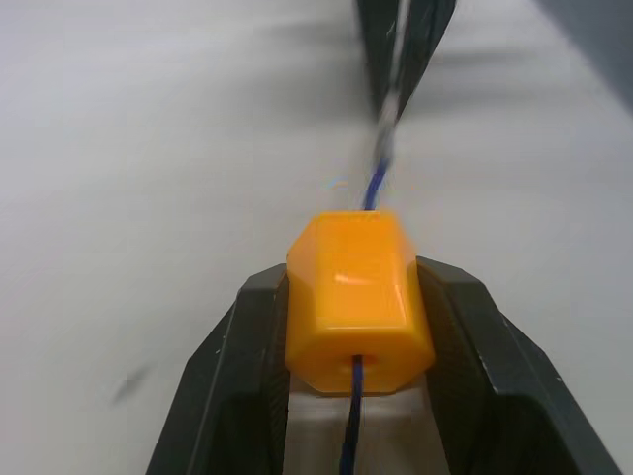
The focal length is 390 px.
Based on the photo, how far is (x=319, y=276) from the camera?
0.267ft

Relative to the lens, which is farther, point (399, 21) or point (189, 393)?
point (399, 21)

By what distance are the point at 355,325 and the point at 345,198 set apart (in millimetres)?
62

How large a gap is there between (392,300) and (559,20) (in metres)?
0.186

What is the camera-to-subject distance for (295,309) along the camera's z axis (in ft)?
0.268

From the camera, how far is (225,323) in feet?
0.236

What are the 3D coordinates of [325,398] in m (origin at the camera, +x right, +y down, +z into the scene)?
(0.002, 0.039, 0.093)

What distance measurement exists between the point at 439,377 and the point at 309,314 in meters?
0.028

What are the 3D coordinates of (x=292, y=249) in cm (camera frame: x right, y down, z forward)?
(-0.6, 0.3, 9.5)

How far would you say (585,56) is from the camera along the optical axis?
165mm

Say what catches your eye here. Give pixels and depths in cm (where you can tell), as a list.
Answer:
- blue lace [373,189]
- pale table [149,148]
- small orange-yellow plastic block [358,300]: 7.7 cm

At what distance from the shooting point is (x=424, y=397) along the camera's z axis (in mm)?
91

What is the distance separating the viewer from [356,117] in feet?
0.499

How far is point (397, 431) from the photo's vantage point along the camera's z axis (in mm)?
88

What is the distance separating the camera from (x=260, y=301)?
0.073 metres

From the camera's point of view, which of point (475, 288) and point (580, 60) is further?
point (580, 60)

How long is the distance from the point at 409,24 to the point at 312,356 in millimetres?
114

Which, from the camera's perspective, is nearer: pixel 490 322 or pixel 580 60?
pixel 490 322
